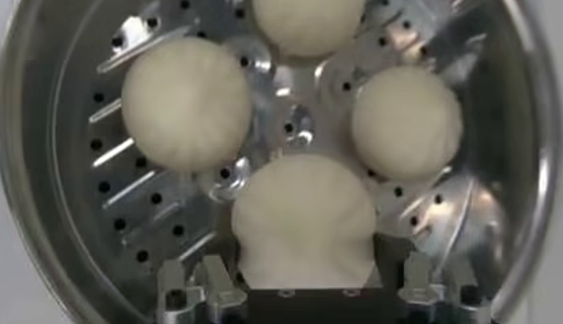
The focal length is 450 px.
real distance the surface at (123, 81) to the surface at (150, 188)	7 centimeters
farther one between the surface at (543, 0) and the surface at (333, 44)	the surface at (543, 0)
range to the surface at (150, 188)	27 centimeters
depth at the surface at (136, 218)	26 centimeters
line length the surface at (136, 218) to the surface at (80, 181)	4 centimeters
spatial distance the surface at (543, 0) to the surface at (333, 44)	41 centimeters
